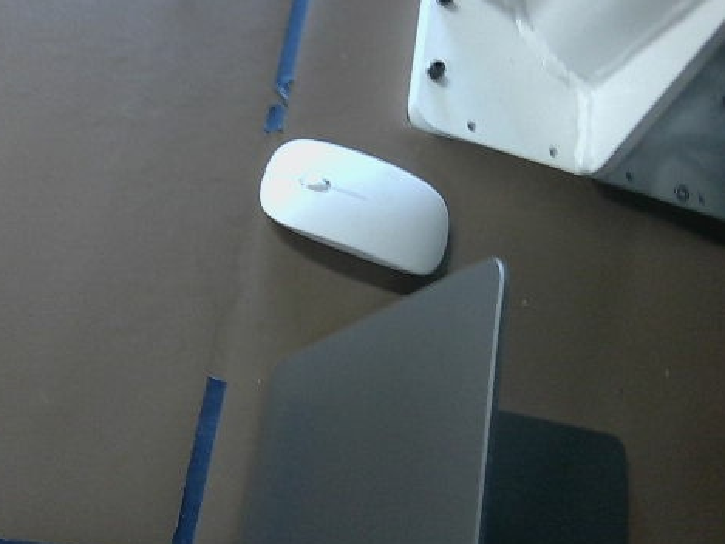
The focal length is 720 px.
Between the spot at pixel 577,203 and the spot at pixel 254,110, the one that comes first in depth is the spot at pixel 254,110.
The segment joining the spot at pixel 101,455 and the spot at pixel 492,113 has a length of 0.30 m.
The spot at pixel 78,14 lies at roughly 0.39 m from the camera.
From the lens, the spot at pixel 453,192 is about 0.44 m away.
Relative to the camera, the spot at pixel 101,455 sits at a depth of 0.34 m.
